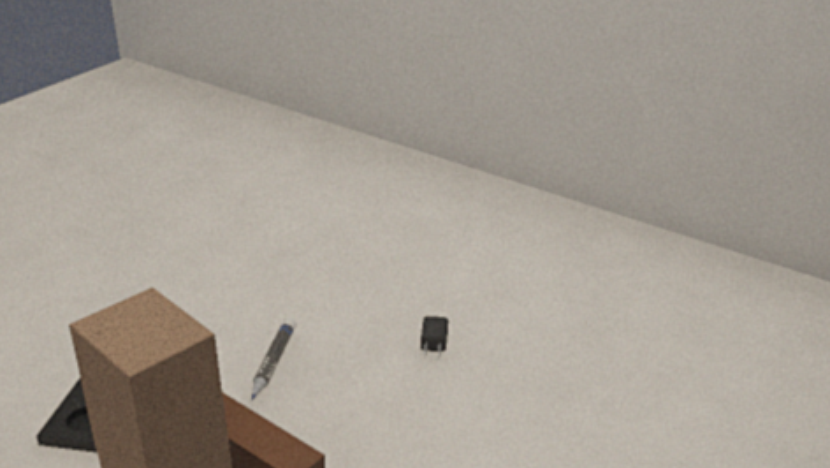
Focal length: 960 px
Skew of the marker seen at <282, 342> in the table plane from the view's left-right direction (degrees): 79°
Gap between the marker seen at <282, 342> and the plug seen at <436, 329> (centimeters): 11.7 cm
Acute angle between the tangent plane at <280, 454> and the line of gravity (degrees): 90°
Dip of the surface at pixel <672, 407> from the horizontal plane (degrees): 0°
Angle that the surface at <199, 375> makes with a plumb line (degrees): 0°
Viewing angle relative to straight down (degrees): 58°
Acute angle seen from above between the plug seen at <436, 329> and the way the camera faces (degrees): 5°
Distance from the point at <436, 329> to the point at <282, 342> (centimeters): 13.9 cm
